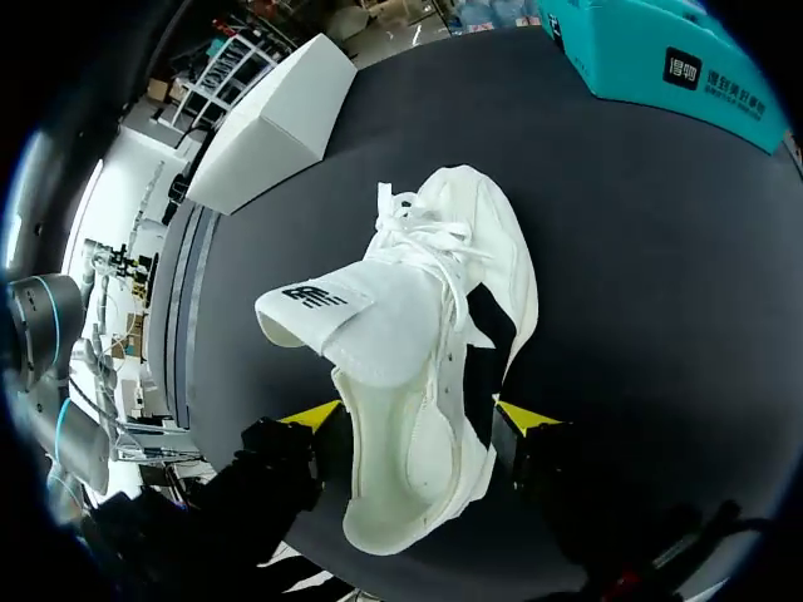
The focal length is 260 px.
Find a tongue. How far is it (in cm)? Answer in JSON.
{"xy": [369, 316], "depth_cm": 9.0}
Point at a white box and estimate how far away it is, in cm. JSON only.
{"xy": [274, 134], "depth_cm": 27.8}
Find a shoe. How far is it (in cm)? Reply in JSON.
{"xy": [422, 325], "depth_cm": 10.3}
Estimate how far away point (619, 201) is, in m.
0.174
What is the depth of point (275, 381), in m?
0.327
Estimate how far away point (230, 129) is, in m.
0.307
